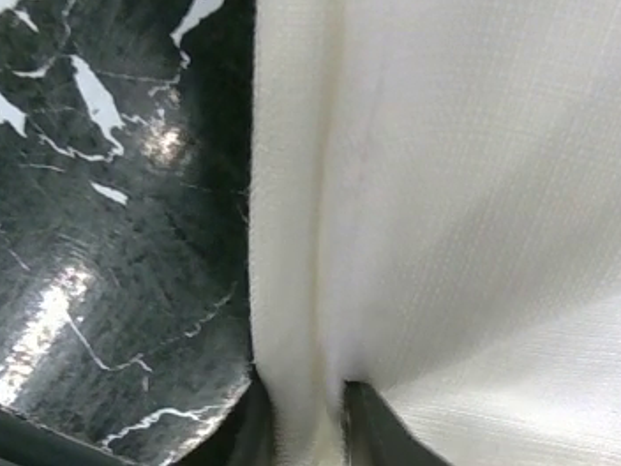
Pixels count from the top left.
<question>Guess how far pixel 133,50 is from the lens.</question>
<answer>Around 4.2 inches.</answer>
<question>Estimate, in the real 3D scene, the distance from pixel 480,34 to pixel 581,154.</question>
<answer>roughly 1.0 inches</answer>
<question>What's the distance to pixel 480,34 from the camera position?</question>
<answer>The depth is 4.1 inches.</answer>
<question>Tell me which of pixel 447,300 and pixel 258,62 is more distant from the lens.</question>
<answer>Pixel 447,300 is deeper.</answer>
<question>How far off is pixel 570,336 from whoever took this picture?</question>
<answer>Estimated at 5.3 inches.</answer>
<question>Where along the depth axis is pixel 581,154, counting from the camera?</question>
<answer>It's about 4.4 inches away.</answer>
